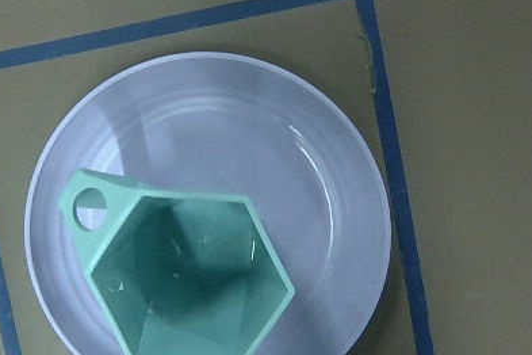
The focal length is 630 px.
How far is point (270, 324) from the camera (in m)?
0.279
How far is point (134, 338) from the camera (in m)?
0.290
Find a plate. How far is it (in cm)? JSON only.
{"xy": [186, 121], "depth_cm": 36.2}
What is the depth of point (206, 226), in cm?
36.9
